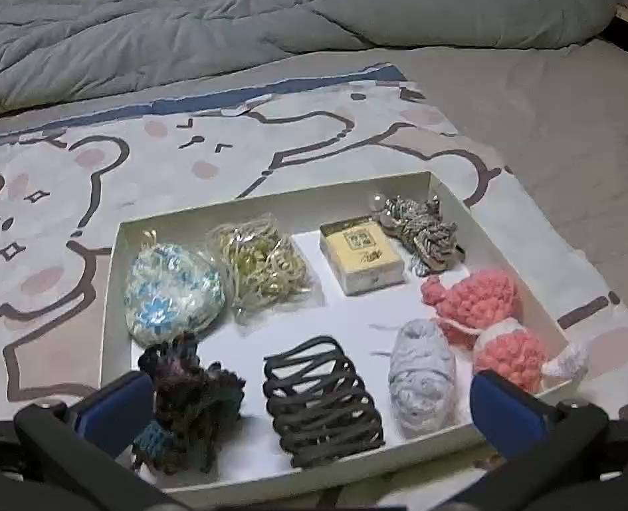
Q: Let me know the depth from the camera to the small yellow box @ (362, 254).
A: 42.5 cm.
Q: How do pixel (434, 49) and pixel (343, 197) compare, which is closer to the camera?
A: Pixel (343, 197).
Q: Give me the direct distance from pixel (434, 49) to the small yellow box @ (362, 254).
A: 66.9 cm.
